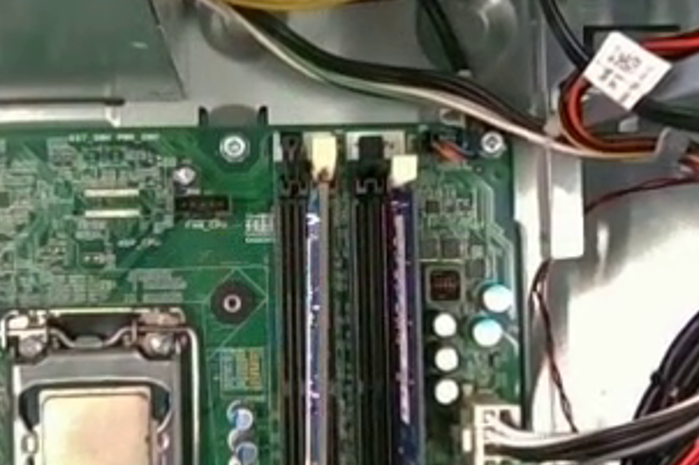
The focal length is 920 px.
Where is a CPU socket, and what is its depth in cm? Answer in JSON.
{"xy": [100, 378], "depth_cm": 25.0}
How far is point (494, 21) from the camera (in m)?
0.27
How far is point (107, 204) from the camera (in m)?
0.26
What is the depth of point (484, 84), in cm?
27.2
